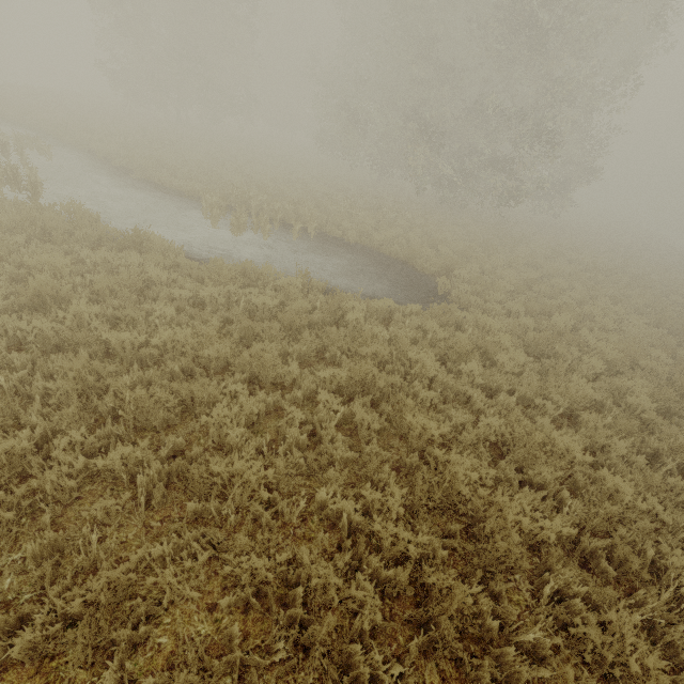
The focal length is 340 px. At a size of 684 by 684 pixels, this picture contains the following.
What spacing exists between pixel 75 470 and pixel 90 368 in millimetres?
1473

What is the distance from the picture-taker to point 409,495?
14.1 feet

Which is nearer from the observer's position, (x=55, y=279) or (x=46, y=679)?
(x=46, y=679)

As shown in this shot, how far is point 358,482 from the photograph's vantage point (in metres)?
4.52

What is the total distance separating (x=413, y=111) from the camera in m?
18.9

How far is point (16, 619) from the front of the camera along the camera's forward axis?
8.79ft

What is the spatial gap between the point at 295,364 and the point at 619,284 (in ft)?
56.7

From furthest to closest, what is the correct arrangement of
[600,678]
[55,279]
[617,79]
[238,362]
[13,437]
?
[617,79] → [55,279] → [238,362] → [13,437] → [600,678]

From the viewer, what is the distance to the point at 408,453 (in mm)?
5102

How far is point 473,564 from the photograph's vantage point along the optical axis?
3.94 metres

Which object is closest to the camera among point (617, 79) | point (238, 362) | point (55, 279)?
point (238, 362)

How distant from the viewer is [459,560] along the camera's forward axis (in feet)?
12.9

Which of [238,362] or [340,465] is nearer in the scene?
[340,465]

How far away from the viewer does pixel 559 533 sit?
401 cm

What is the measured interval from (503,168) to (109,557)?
23.3 meters

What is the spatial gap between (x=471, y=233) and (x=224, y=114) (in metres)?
25.1

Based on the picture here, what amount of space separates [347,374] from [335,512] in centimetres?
230

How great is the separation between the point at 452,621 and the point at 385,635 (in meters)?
0.66

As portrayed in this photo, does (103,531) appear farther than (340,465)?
No

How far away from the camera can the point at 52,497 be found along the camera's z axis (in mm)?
3518
